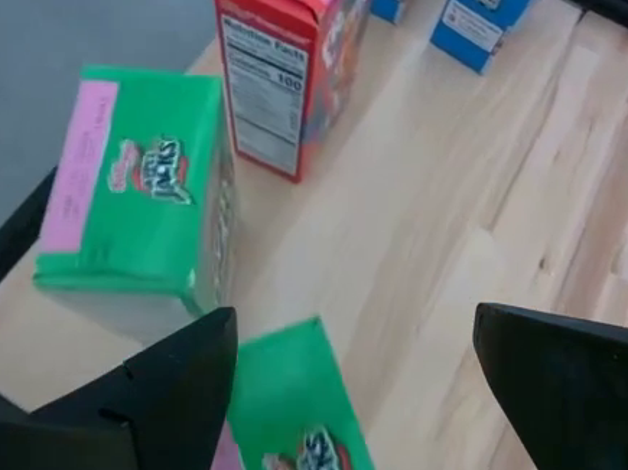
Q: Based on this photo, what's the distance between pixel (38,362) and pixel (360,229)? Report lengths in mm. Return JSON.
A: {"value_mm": 176}
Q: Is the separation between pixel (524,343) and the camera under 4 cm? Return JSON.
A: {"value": false}
